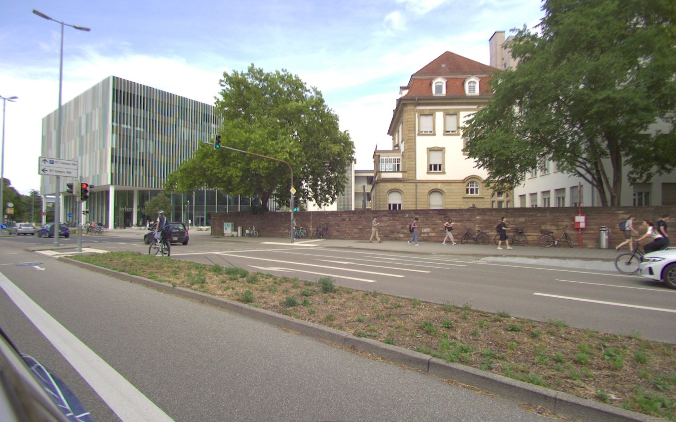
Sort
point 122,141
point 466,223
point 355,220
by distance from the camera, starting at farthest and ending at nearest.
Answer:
1. point 122,141
2. point 355,220
3. point 466,223

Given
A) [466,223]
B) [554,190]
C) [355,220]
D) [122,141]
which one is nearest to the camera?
[466,223]

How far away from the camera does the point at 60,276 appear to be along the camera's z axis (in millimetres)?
9310

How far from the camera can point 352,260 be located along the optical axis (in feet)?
47.8

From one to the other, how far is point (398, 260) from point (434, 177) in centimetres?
2728

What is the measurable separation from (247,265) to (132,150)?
68122mm

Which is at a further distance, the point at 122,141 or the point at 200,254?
the point at 122,141

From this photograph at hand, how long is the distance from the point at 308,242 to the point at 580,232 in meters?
17.5

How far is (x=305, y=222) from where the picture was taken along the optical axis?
29.8m

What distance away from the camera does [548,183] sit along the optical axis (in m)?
32.1

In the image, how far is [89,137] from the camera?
2809 inches

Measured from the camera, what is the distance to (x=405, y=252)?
60.5 ft

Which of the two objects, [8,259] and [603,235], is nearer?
[8,259]

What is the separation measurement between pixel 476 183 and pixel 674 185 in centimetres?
1664

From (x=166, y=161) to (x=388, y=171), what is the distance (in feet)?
167

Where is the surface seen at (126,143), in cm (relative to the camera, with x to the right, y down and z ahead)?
(-3967, -1241, 6760)

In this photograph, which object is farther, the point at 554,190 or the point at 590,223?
the point at 554,190

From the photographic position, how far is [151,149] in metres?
71.3

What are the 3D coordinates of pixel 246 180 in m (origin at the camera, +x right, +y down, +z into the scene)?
(-6.96, -2.27, 28.41)

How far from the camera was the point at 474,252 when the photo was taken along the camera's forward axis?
17.9 m

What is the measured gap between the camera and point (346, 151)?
33.6 metres

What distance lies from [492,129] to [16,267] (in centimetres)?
2280

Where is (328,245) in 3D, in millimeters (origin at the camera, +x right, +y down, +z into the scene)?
(-281, 2388, 24390)
